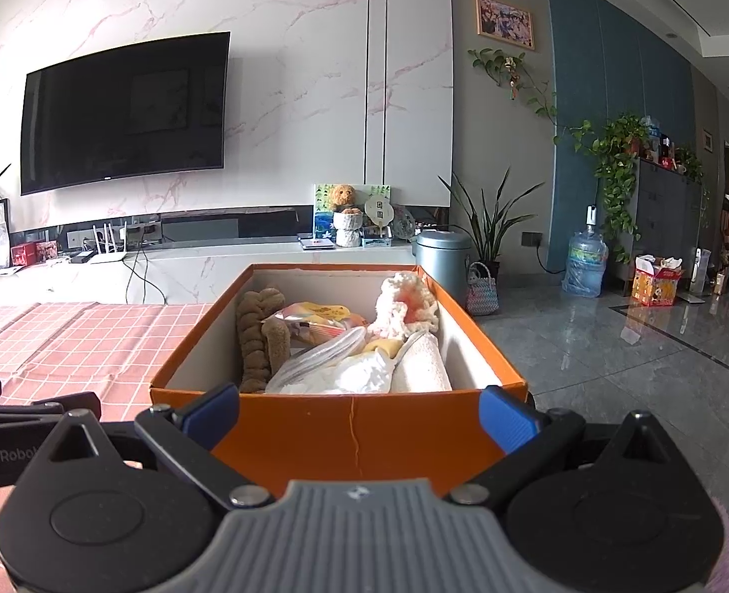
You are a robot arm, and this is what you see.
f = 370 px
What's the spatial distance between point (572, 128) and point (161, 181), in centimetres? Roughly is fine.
Roughly 233 cm in a straight line.
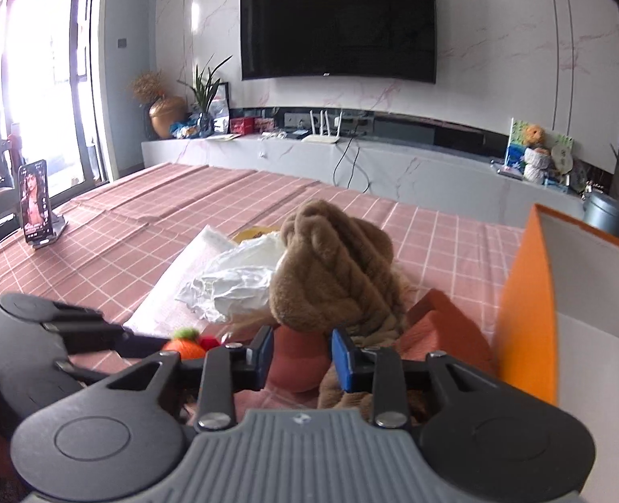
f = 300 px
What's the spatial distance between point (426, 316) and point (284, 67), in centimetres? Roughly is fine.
Roughly 177 cm in a straight line.
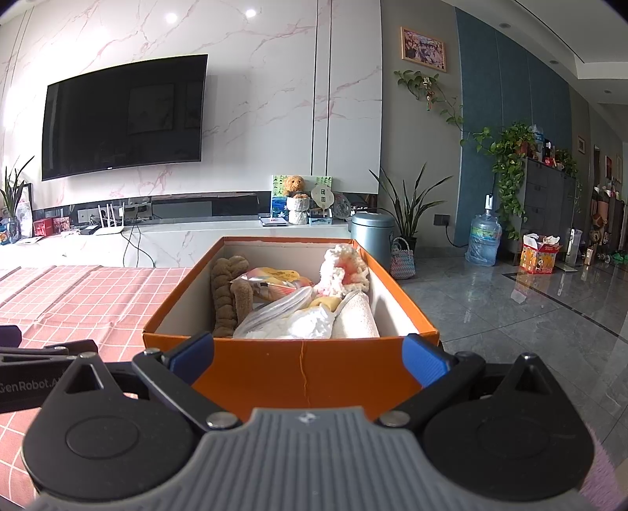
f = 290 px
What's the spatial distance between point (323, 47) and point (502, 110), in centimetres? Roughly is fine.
Roughly 162 cm in a straight line.
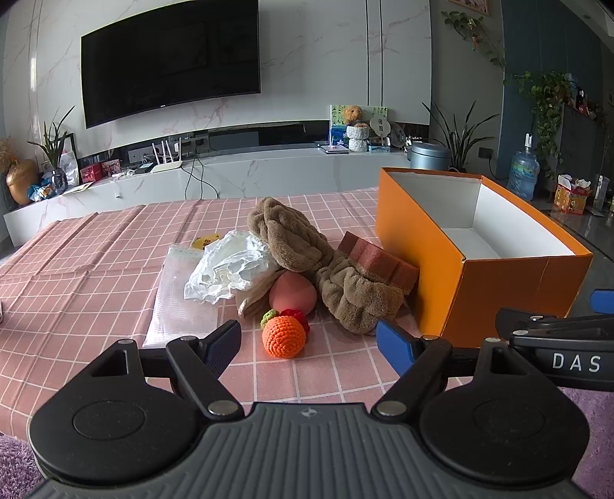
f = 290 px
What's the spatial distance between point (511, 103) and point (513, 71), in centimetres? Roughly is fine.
Roughly 28 cm in a straight line.
